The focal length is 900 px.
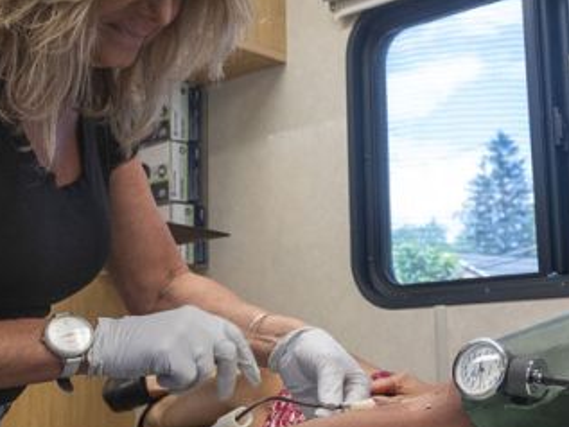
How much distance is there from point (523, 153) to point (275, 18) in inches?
41.7

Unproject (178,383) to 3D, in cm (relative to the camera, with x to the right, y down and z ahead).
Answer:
(-13, 21, 111)

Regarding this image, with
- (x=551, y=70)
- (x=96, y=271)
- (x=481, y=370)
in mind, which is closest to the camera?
(x=481, y=370)

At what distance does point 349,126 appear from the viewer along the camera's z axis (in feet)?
9.84

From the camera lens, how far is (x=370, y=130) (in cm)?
300

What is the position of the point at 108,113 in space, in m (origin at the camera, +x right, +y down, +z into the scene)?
(-0.25, -0.14, 1.28)

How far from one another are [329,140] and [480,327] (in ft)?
2.83

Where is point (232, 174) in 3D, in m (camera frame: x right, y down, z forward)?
(-0.20, -0.15, 3.40)

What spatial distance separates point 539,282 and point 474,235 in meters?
0.34

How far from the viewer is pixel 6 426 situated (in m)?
2.34

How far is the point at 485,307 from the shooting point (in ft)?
8.41

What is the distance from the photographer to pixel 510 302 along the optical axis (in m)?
2.50

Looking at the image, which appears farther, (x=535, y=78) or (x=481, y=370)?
(x=535, y=78)

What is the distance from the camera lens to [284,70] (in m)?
3.25

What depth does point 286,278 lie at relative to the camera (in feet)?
10.3

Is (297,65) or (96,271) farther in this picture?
(297,65)

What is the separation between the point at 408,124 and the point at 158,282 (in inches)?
68.2

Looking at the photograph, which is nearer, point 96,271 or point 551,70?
point 96,271

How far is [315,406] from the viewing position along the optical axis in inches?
47.2

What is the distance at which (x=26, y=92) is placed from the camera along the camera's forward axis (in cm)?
103

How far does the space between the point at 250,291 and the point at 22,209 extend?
7.42 ft

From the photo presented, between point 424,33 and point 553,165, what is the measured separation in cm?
70

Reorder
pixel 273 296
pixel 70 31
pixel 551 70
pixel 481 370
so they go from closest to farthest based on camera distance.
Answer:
pixel 481 370
pixel 70 31
pixel 551 70
pixel 273 296
